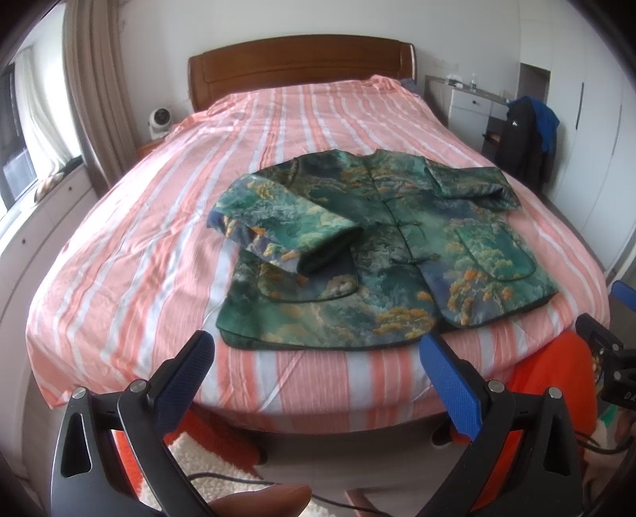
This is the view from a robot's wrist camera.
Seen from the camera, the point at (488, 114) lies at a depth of 1.482m.
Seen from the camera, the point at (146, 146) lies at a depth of 1.606m.
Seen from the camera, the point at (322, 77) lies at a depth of 1.526m.
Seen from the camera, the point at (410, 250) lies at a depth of 0.344m.
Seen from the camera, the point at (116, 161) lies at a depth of 1.464m.
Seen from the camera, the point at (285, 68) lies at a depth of 1.459m.
